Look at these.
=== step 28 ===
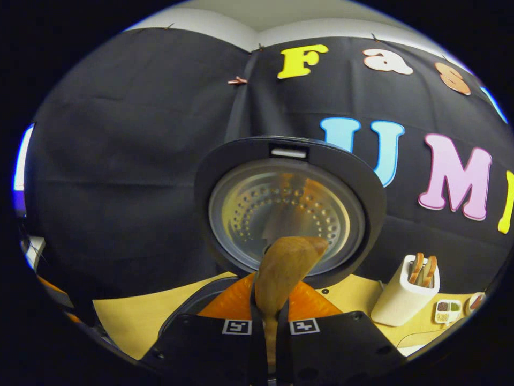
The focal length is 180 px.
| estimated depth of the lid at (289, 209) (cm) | 18.9 |
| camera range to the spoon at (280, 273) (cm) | 7.4 |
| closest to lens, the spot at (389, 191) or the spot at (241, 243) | spot at (241, 243) |
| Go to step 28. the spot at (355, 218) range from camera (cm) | 16.3 |
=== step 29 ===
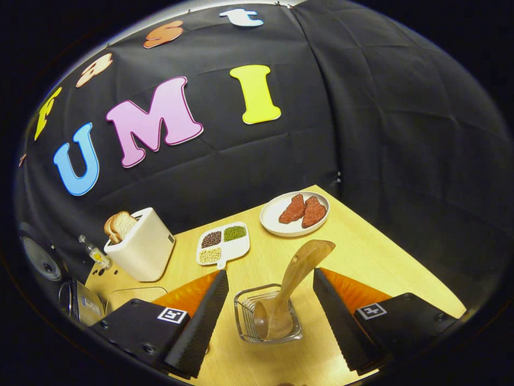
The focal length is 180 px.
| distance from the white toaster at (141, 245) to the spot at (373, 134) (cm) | 91.9 |
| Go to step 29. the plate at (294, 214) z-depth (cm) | 45.6 |
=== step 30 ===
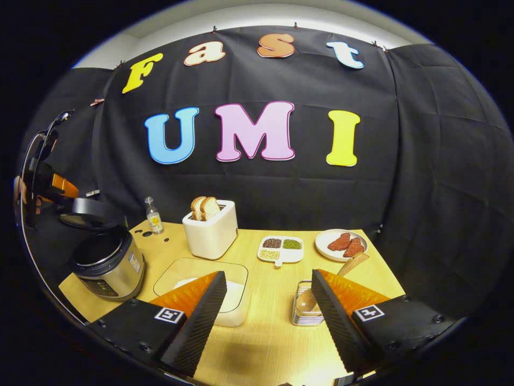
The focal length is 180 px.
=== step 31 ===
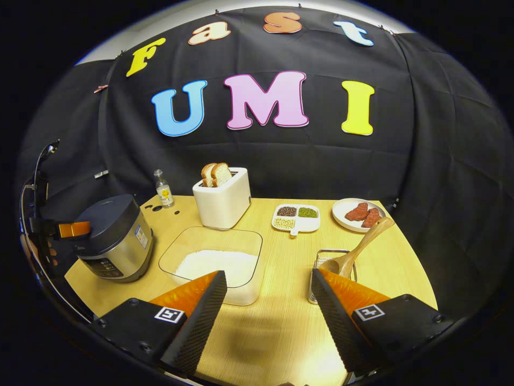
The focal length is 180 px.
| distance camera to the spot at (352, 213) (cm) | 52.4 |
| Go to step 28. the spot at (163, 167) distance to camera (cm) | 81.4 |
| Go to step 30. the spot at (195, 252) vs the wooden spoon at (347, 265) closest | wooden spoon at (347, 265) |
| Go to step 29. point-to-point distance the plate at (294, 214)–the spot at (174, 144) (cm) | 48.5 |
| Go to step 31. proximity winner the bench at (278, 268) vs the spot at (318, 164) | bench at (278, 268) |
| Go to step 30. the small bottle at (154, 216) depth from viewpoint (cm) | 65.5 |
